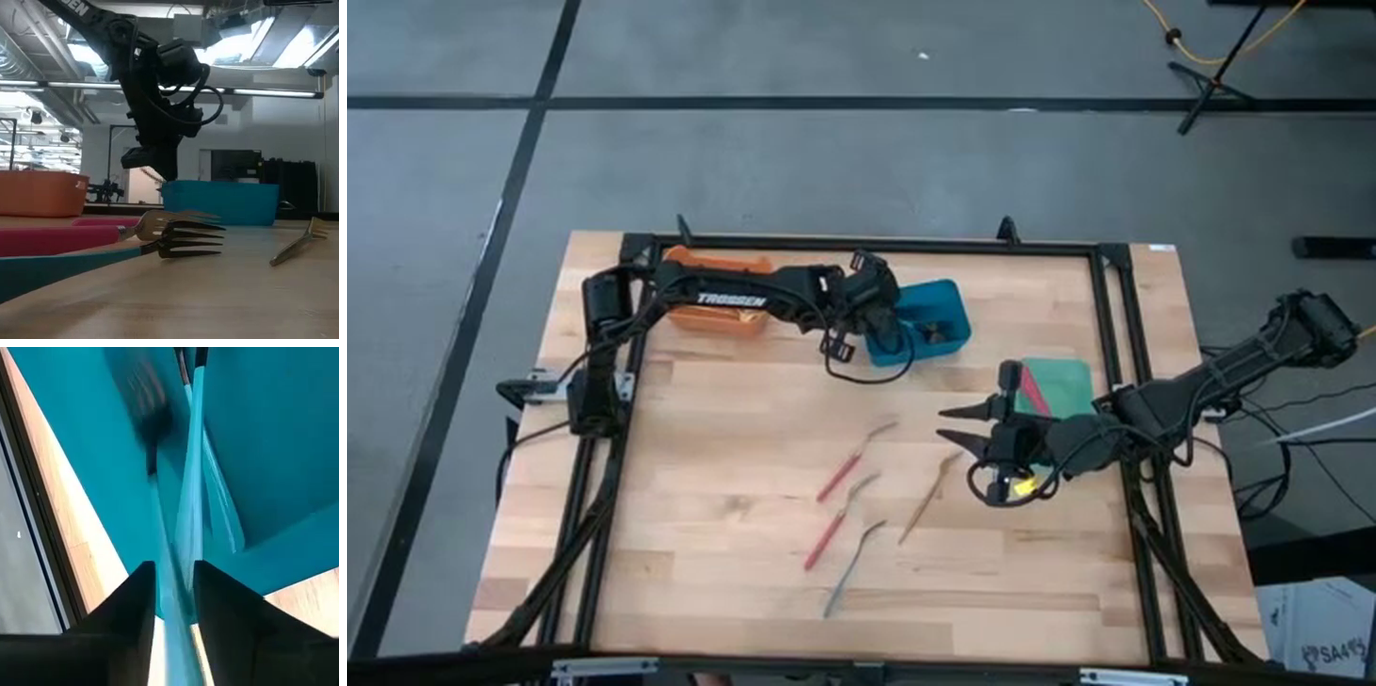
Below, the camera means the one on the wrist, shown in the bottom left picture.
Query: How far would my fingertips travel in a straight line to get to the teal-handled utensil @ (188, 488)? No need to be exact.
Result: 3 centimeters
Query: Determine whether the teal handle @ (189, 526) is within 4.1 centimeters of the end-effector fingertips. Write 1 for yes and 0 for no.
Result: 1
